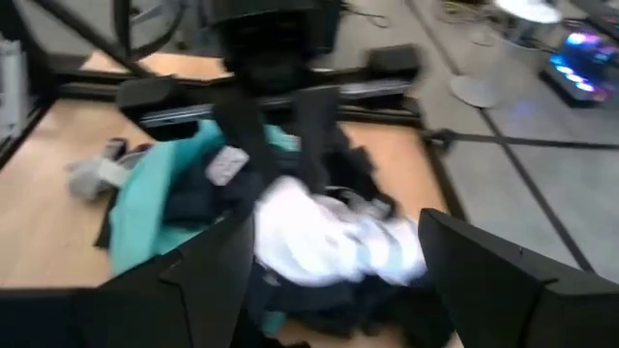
Looking at the gripper, is the teal garment at 142,240 off to its left or its right? Format: JSON
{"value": "left"}
Could you estimate how far the teal garment at 142,240 is from the camera? Answer in cm. Format: JSON
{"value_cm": 36.1}
the paper label at 228,162 less than 70 centimetres from the end effector fingertips
Format: JSON
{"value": true}
